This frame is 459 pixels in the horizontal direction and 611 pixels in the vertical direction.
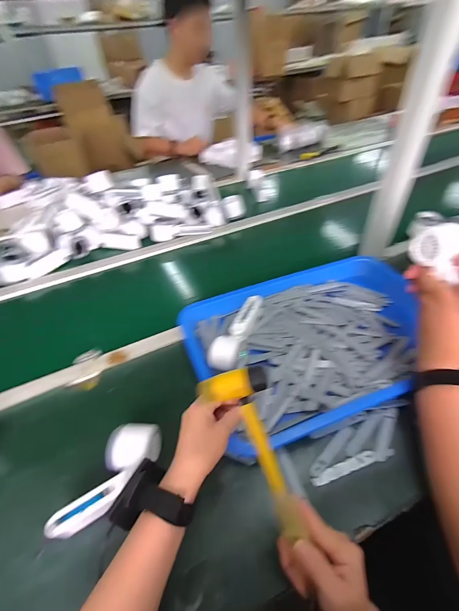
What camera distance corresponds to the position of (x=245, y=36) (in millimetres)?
982

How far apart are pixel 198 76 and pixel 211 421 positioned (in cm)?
168.2

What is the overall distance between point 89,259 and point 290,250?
64.1 centimetres

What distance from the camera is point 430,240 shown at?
0.44 m

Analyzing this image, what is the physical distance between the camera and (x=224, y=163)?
1.30 m

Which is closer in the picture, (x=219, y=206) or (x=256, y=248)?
(x=219, y=206)

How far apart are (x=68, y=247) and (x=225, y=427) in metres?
0.71

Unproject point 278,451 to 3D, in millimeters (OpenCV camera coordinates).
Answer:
(72, 213, 395)

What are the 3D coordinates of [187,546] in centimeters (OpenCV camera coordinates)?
(-5.1, 29.6, 32.4)

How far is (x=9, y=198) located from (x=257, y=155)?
3.263 feet

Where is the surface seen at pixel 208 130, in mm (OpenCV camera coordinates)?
(-118, -962, 1716)

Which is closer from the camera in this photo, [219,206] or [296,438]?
[296,438]

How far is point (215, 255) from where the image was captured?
104.0 centimetres

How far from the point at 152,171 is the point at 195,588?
1540mm

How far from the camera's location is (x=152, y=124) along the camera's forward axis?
154.8cm

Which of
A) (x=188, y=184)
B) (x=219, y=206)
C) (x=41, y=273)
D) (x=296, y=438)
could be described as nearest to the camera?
(x=296, y=438)

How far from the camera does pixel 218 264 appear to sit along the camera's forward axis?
3.470 feet

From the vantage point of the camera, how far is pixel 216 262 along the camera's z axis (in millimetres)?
1053

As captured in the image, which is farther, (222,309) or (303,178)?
(303,178)

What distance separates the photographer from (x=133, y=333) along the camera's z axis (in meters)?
1.46

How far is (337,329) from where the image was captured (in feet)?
1.79

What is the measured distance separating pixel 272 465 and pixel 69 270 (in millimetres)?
788

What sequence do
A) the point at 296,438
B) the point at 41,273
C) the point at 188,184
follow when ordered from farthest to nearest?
the point at 188,184 → the point at 41,273 → the point at 296,438
